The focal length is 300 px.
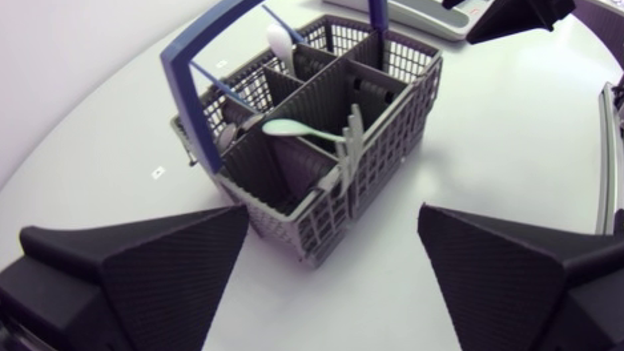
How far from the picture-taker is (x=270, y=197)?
27.9 cm

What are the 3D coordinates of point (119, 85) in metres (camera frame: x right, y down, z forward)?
(-0.404, -0.171, 0.513)

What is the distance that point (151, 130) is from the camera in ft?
1.365

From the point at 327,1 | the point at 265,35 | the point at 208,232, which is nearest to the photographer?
the point at 208,232

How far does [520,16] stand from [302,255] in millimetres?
265

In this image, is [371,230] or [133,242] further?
[371,230]

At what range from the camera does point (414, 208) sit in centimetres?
29.4

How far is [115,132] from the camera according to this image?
42.9 cm

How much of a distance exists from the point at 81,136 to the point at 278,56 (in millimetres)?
430

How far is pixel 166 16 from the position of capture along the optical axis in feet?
1.961

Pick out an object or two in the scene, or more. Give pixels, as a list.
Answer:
- basket (318,121)

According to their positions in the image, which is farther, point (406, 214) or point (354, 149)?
point (406, 214)

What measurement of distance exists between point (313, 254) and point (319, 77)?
0.496 feet

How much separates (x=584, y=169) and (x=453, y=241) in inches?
14.29

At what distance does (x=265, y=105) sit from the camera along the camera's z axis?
31.3 centimetres

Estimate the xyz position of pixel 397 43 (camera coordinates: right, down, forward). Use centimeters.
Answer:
(9.2, -14.2, 29.4)

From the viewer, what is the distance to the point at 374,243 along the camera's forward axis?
280mm

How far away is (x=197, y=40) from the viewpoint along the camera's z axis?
0.141 m
